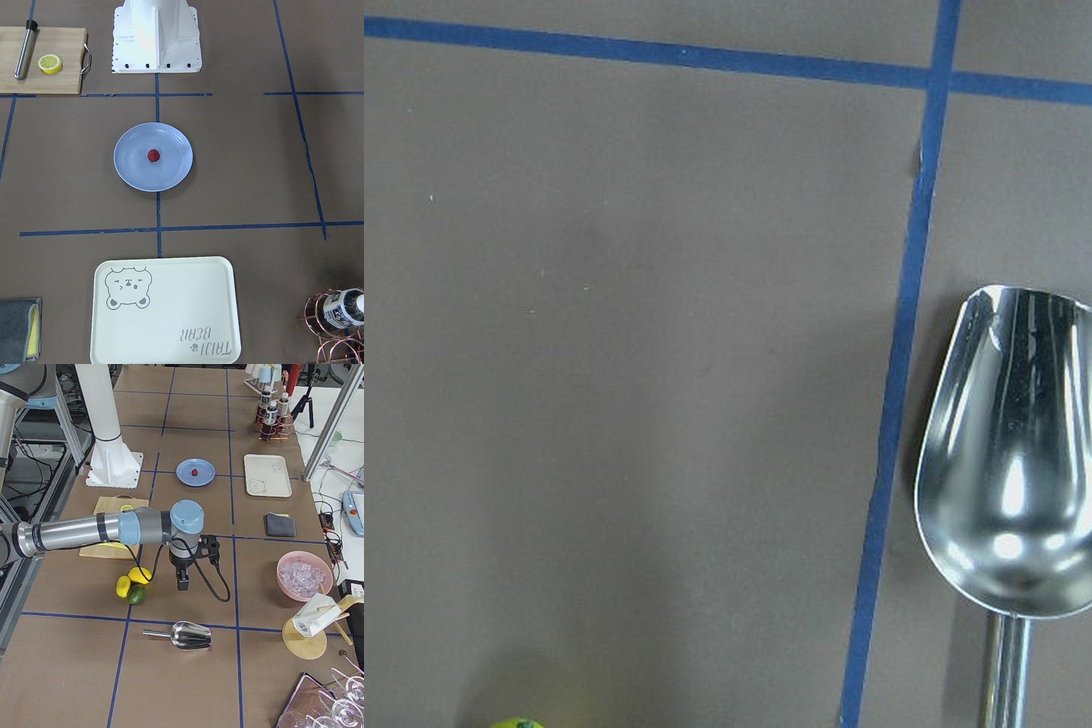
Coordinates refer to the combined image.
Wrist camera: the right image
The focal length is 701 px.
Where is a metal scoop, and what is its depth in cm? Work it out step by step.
Location: (1024, 471)
Opposite edges: (1026, 288), (1026, 693)
Span in pixels = 693 - 288 = 405 px
Real span ~ 20.2 cm
Distance from the camera = focal length * real span / span in pixels = 701 * 20.2 / 405 = 35.0 cm
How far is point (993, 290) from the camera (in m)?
0.332
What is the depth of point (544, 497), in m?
0.357
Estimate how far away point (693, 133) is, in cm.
34.1
